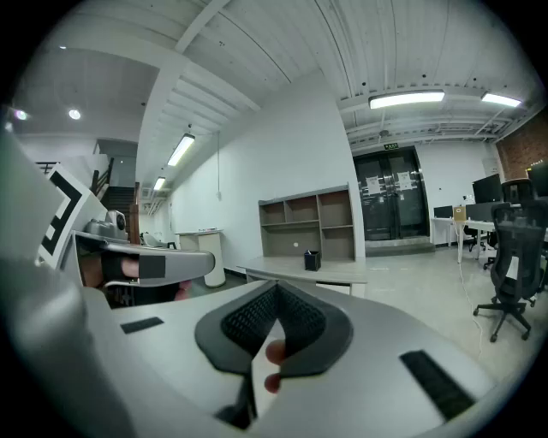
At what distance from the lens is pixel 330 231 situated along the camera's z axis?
1.061 m

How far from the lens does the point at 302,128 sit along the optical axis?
1180 mm

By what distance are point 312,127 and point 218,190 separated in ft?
5.348

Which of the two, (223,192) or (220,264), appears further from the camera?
(223,192)

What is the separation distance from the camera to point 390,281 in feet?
4.718

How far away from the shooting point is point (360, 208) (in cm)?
92.6

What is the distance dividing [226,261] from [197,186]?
1713 mm

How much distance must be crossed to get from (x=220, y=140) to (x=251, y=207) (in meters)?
1.514

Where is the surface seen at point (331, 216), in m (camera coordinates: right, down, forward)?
(0.468, -0.014, 1.050)

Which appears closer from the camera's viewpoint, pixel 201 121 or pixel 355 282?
pixel 355 282

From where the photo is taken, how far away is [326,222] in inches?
42.28

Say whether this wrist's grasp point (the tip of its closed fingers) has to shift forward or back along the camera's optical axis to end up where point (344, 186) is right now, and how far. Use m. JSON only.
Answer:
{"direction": "forward", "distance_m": 0.783}

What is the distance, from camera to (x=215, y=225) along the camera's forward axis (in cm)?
206.3

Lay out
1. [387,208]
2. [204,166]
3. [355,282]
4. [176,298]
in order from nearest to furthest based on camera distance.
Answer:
[176,298] → [355,282] → [204,166] → [387,208]

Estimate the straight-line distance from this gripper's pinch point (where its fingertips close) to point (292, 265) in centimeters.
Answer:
92.9

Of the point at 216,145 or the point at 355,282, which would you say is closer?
the point at 355,282

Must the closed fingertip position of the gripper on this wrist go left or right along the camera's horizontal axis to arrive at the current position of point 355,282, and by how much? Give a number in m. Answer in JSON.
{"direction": "right", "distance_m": 0.417}

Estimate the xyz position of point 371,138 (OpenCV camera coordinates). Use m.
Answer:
(2.288, -1.949, 2.426)

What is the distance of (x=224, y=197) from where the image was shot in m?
1.900

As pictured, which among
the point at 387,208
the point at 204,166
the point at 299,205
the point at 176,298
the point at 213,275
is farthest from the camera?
the point at 387,208

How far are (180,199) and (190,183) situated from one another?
83.4cm

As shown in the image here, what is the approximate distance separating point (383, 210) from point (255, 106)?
3667mm

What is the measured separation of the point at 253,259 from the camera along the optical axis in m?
1.223

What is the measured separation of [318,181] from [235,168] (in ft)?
4.045

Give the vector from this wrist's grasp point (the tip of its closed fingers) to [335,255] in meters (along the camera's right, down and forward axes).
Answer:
(0.510, 0.265, 0.930)

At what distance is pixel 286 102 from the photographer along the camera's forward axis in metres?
1.280

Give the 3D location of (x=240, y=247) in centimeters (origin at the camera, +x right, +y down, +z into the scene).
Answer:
(-49.7, 39.9, 170.9)
